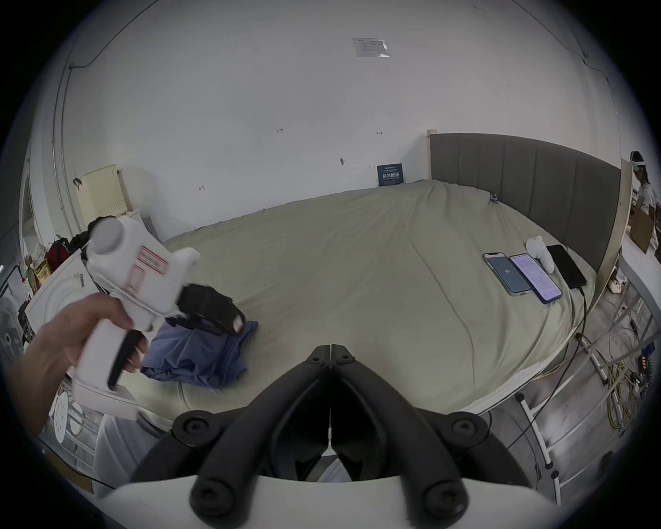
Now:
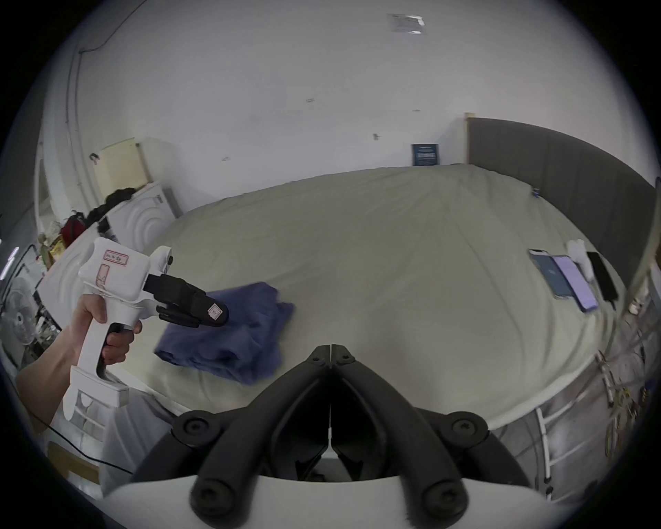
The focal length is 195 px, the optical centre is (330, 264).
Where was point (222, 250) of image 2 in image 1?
[199, 277]
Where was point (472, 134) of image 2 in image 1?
[434, 150]
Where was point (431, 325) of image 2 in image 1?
[381, 331]
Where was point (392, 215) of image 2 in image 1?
[352, 237]
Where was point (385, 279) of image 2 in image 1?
[340, 295]
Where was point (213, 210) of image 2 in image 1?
[191, 239]
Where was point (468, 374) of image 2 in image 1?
[418, 372]
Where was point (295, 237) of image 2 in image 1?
[263, 263]
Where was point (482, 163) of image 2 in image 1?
[444, 177]
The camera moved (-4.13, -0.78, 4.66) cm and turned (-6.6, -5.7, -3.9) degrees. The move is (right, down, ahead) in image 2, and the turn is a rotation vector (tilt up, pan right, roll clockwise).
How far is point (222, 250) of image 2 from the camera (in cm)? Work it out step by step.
Same point in image 1: (199, 277)
Lens distortion: too large to triangulate
Depth by eye ≈ 53.7 cm
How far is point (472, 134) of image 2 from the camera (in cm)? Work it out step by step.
Same point in image 1: (434, 150)
Lens distortion: too large to triangulate
Depth by eye ≈ 76.7 cm
